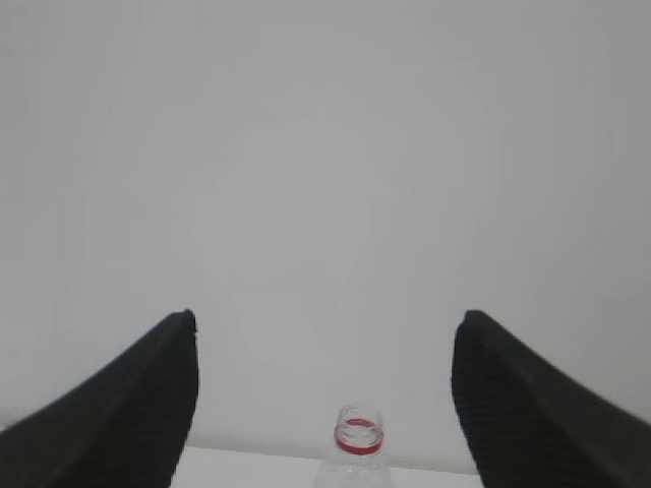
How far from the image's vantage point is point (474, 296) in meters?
0.557

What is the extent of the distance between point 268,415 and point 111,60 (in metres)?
0.438

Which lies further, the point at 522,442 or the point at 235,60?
the point at 235,60

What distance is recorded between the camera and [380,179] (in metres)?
0.531

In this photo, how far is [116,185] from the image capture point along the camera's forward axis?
21.77 inches

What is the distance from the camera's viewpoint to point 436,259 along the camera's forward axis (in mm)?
550

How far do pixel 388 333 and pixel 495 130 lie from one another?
252 mm

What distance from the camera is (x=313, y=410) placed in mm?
604

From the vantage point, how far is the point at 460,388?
11.1cm

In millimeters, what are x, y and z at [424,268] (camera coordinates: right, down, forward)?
(108, 48, 554)

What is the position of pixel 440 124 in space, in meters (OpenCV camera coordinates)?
(0.115, -0.103, 0.509)

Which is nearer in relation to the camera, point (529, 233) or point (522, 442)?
point (522, 442)

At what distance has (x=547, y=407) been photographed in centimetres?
7.6

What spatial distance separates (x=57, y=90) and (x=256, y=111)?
21.1 cm

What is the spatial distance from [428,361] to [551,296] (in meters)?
0.154

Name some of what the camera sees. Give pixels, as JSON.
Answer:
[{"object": "red ring", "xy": [358, 440]}]

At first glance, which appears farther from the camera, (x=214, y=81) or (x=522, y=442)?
(x=214, y=81)

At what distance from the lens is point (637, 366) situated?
1.840 feet
